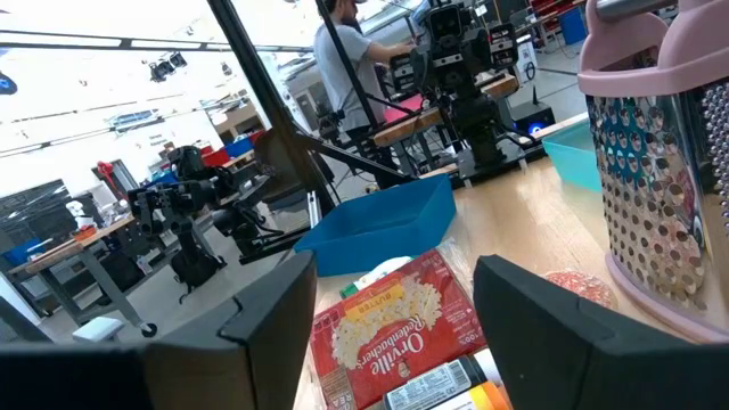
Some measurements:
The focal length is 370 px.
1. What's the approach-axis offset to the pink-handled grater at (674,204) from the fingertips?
12.7 centimeters
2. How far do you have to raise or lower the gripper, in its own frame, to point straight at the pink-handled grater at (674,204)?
Down by 2.9 centimeters
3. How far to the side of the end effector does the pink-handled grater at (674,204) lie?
Right by 19.2 centimeters
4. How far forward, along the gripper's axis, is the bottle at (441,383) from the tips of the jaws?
12.1 centimeters
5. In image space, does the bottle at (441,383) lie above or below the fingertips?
Below
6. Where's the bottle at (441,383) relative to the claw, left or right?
Right
